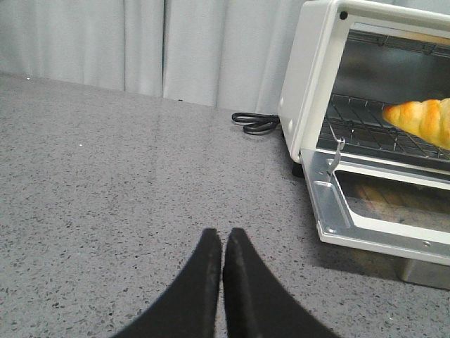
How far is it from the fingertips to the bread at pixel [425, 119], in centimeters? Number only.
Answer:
34.2
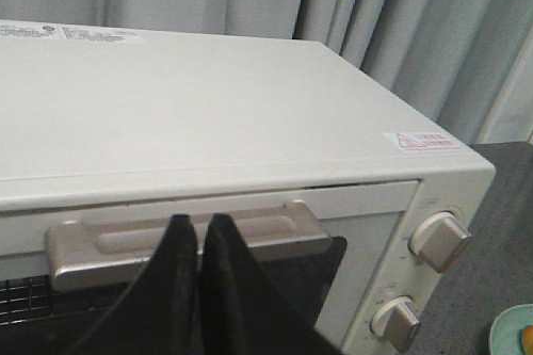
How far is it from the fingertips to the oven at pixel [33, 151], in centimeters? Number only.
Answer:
14.4
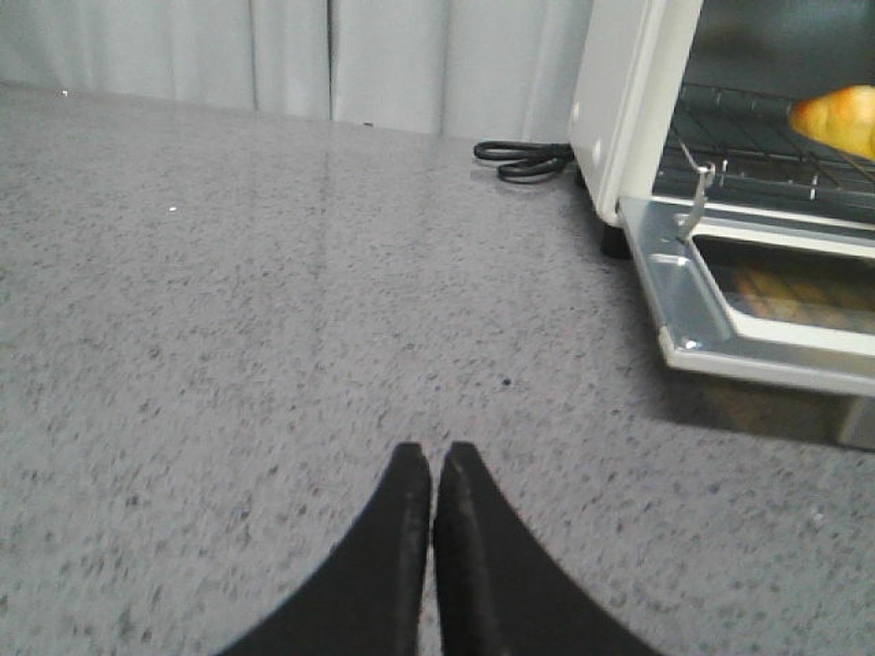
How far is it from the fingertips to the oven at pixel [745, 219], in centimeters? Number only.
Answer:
31.6
